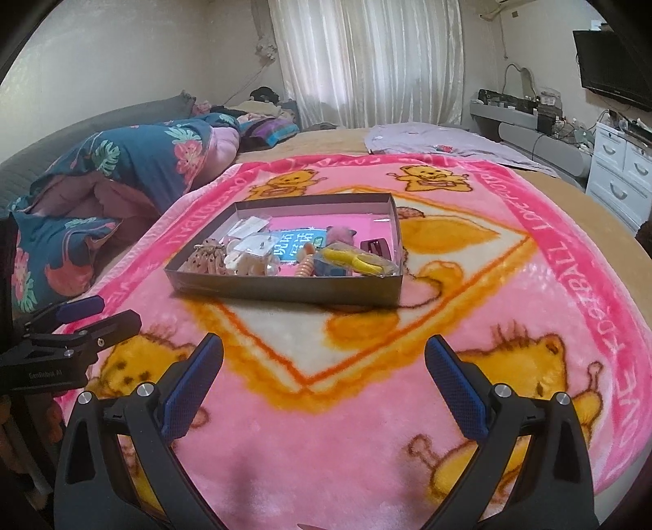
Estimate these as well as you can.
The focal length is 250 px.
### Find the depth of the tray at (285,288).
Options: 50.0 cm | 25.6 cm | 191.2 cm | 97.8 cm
25.6 cm

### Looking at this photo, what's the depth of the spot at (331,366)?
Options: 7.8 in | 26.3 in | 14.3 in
7.8 in

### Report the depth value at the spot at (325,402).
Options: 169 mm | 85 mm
169 mm

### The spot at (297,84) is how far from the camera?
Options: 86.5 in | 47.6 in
86.5 in

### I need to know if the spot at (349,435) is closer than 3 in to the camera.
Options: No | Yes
No

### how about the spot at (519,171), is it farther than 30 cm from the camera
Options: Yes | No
Yes

